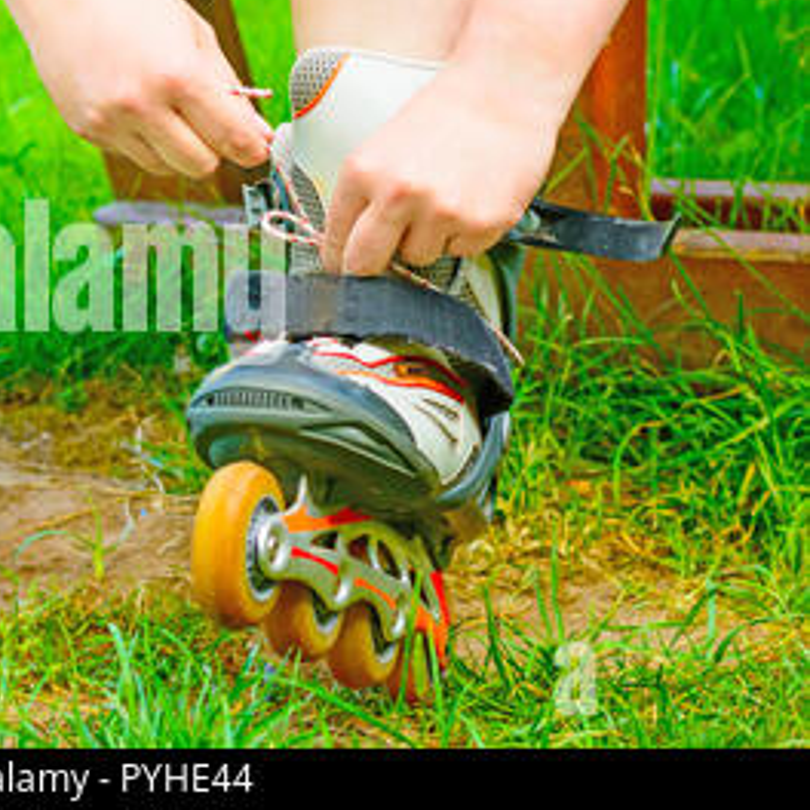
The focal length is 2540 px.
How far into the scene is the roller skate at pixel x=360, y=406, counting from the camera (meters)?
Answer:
1.30
